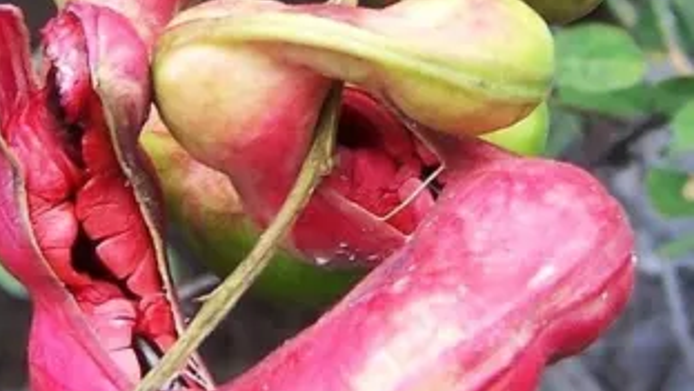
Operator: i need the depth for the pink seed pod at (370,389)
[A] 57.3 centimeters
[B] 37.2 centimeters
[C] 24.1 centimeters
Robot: [C] 24.1 centimeters
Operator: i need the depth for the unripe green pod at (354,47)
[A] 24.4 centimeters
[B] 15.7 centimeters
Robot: [A] 24.4 centimeters
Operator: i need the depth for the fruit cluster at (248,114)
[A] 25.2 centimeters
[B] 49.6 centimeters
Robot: [A] 25.2 centimeters
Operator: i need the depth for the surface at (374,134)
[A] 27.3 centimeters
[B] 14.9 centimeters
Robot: [A] 27.3 centimeters
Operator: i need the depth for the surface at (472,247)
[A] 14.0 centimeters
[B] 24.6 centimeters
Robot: [B] 24.6 centimeters
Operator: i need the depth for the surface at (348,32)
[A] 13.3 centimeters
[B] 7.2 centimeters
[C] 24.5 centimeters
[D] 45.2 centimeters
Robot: [C] 24.5 centimeters
